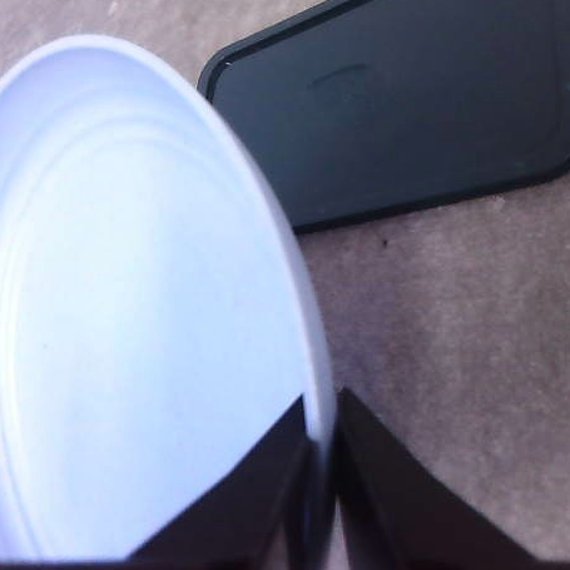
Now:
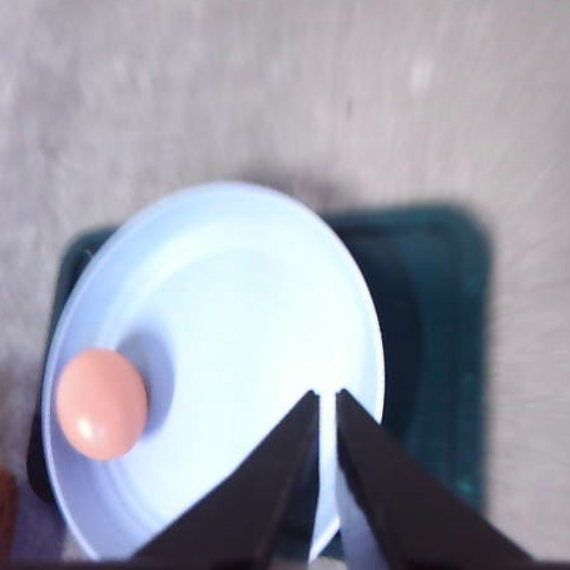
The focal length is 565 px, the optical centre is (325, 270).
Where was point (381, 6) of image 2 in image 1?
out of view
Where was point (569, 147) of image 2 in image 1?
out of view
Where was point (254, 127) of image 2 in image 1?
out of view
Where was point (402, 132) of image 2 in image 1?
out of view
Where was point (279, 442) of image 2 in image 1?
on the gripper
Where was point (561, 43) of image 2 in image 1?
out of view
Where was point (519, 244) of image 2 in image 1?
out of view
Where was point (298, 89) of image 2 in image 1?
out of view
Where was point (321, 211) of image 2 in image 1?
out of view
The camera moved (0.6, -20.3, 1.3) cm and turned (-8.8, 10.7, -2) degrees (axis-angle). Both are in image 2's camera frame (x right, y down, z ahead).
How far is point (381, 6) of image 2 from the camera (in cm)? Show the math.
In image 1: out of view, so can't triangulate
Depth ≈ 31.1 cm
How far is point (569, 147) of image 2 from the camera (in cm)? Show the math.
In image 1: out of view, so can't triangulate
Depth ≈ 25.5 cm
